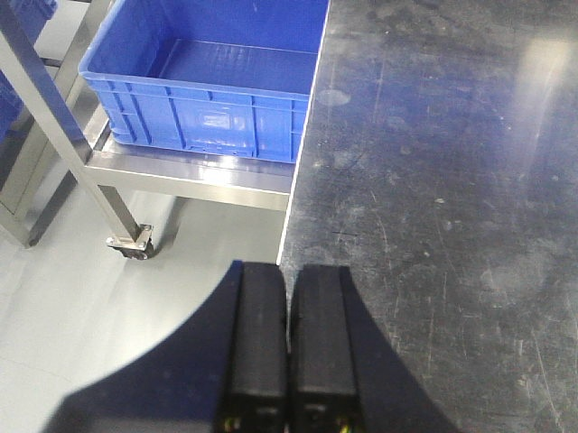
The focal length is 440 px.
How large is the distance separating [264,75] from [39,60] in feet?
1.463

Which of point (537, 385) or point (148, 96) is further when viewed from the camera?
point (148, 96)

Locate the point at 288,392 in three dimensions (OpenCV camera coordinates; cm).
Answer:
(0.2, 3.6, 8.2)

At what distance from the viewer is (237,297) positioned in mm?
102

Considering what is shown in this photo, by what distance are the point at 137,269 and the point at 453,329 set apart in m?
1.041

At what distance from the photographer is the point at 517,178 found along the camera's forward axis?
0.300m

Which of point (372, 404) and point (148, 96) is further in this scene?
point (148, 96)

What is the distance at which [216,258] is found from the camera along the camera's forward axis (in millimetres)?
1181

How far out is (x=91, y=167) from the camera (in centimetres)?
80.3

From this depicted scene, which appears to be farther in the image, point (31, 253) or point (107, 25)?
point (31, 253)

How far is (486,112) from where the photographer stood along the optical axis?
0.331m

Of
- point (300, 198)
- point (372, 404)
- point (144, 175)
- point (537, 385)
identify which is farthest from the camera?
point (144, 175)

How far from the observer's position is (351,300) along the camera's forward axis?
0.105 meters

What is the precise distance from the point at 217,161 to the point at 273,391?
747mm

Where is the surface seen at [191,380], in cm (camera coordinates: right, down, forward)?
(-1.4, 3.0, 7.3)

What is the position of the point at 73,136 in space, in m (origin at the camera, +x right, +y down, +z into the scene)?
(-0.341, -0.098, 0.748)

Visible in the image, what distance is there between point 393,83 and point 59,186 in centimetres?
122.7

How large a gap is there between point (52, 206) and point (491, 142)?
1.258 meters

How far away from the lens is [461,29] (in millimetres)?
385

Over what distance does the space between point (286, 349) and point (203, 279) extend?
1090mm

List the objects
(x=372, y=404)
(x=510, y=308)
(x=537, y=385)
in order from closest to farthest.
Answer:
(x=372, y=404) < (x=537, y=385) < (x=510, y=308)

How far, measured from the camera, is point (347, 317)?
0.325ft

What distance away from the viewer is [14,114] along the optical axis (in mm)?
1141
